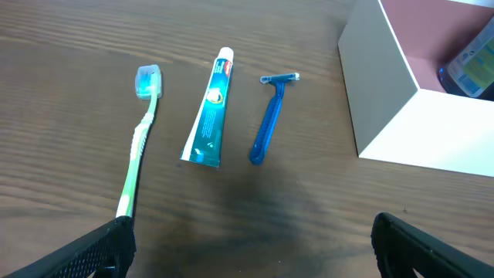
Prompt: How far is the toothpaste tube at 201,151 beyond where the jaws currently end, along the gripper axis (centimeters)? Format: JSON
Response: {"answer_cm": 12}

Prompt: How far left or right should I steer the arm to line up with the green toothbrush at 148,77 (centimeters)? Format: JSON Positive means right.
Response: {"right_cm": -10}

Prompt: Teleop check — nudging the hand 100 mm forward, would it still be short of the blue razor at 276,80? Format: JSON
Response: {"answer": true}

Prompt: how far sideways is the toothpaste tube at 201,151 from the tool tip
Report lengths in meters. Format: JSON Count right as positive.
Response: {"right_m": -0.04}

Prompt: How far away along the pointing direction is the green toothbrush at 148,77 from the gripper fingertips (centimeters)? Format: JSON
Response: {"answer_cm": 19}

